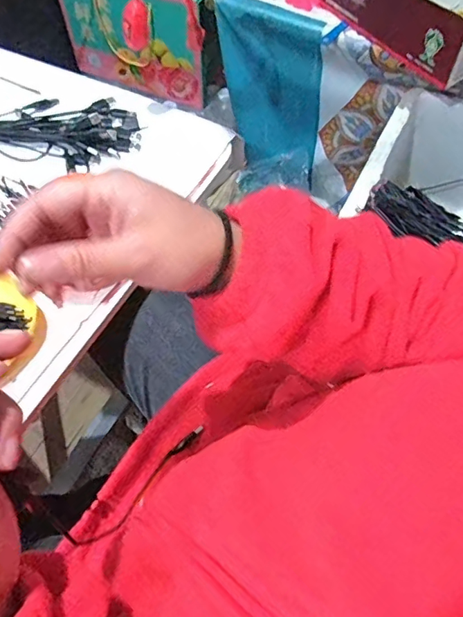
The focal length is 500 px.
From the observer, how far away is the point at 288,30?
73.4cm

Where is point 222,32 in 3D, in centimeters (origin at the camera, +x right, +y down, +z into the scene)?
(-1.5, -44.4, 77.7)

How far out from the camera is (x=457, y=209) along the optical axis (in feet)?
2.834

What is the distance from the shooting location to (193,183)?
0.583 metres

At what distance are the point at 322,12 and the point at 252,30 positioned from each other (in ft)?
0.364

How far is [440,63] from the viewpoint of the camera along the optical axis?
2.039ft

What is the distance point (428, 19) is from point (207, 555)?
2.078ft

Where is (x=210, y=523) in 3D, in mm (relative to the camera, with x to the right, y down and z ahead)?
(-14, 140, 334)

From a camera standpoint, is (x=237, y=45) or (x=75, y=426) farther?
(x=75, y=426)

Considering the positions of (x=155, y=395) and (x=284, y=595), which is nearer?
(x=284, y=595)

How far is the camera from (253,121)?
890 mm

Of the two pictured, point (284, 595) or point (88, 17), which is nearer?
point (284, 595)

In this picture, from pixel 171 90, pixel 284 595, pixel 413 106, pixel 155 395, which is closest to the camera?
pixel 284 595

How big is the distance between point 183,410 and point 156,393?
0.159 feet

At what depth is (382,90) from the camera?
77.4 centimetres

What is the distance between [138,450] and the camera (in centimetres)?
50.2

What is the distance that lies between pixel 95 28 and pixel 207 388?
33.28 inches

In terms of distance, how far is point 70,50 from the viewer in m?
1.078

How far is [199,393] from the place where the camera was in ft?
1.712

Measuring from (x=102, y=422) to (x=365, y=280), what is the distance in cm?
68.0

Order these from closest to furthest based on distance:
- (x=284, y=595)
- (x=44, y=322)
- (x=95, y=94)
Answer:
(x=284, y=595)
(x=44, y=322)
(x=95, y=94)

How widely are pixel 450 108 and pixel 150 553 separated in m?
0.729

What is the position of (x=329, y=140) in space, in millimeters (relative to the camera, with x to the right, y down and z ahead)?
(182, -312, 908)
